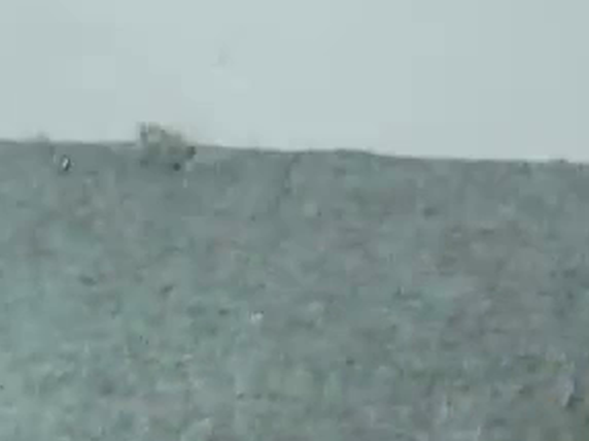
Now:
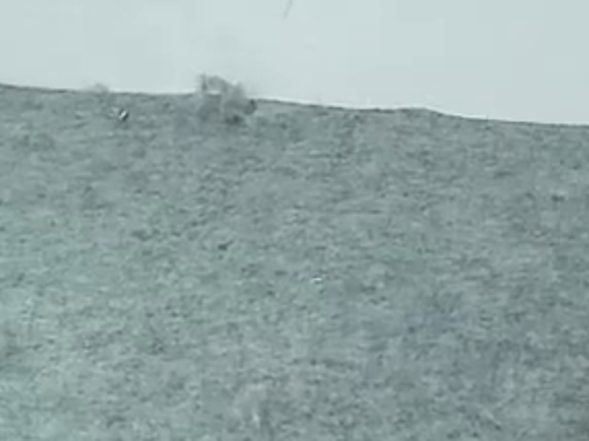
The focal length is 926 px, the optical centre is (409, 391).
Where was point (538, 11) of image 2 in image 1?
[460, 56]
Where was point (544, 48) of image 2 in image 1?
[468, 90]
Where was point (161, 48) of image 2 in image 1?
[100, 97]
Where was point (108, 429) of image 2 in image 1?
out of view
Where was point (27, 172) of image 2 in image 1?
out of view
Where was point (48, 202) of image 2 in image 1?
out of view
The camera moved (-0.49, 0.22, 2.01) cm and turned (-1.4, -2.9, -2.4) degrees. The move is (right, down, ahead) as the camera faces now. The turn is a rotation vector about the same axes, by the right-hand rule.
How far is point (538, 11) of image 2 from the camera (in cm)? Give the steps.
Match in image 1: (460, 56)
Lens distortion: small
Without the rotation = (460, 56) rotated by (1.4, 2.9, 2.4) degrees = (523, 32)
Disparity in y = 32 - 11 = 21 px
Pixels from centre = 32 - 391 = -359 px
Depth = (focal length * move down - pixels from centre * move ahead) / disparity = (926 * 0.22 - (-359) * 2.01) / 21 = (203.72 - (-721.59)) / 21 = 925.31 / 21 = 44.1 cm
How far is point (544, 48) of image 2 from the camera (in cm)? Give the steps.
Match in image 1: (468, 90)
Lens distortion: small
Without the rotation = (468, 90) rotated by (1.4, 2.9, 2.4) degrees = (529, 67)
Disparity in y = 67 - 48 = 19 px
Pixels from centre = 67 - 391 = -324 px
Depth = (focal length * move down - pixels from centre * move ahead) / disparity = (926 * 0.22 - (-324) * 2.01) / 19 = (203.72 - (-651.24)) / 19 = 854.96 / 19 = 45.0 cm
